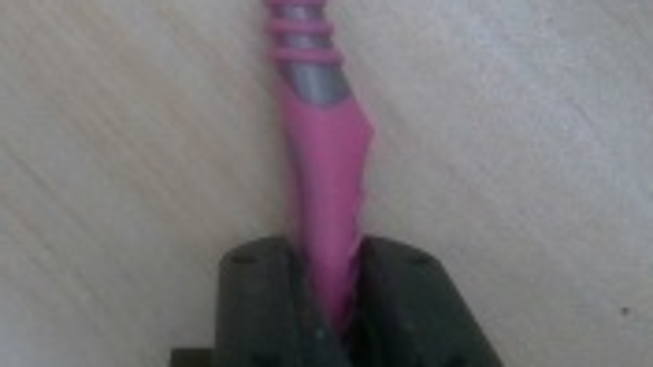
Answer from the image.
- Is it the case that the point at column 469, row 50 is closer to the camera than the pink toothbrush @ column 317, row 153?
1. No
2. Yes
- 1
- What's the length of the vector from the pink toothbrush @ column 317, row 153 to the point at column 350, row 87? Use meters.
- 0.025 meters
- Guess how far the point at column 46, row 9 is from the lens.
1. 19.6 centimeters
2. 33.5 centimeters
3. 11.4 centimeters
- 3
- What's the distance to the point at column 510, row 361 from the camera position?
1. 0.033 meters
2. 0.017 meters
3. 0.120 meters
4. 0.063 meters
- 3
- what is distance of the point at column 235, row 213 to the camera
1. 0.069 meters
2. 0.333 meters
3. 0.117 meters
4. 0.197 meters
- 3
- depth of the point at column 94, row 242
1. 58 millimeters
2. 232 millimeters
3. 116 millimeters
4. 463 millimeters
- 3
